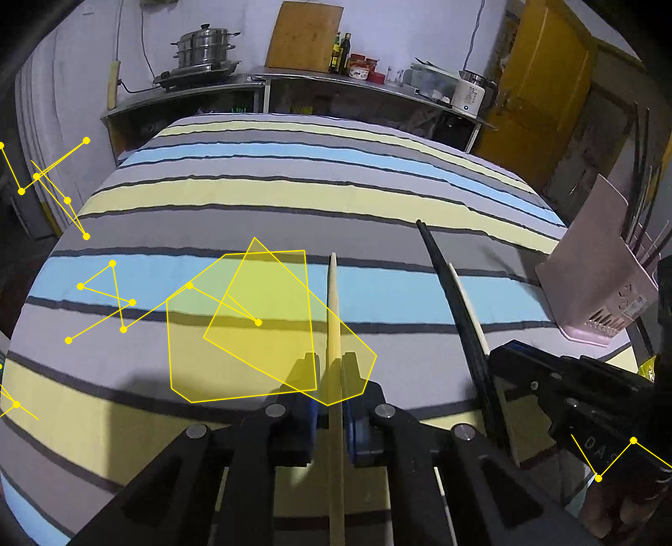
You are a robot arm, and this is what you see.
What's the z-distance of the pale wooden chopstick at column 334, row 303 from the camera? 15.3 cm
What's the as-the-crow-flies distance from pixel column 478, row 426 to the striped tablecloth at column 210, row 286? 18.1 cm
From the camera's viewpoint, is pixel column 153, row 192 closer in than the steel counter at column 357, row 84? Yes
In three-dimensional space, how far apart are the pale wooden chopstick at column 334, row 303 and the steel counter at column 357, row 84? 104.3 cm
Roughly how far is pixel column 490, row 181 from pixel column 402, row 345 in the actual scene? 38.4 cm
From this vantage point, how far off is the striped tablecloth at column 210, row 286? 14.5 cm
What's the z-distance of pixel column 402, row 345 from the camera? 14.4 cm
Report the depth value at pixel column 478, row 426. 11.8 cm
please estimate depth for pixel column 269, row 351 12.9 cm
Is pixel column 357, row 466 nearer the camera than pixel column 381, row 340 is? Yes
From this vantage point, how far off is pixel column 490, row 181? 35.6 cm
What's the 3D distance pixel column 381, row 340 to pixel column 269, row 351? 6.3 cm
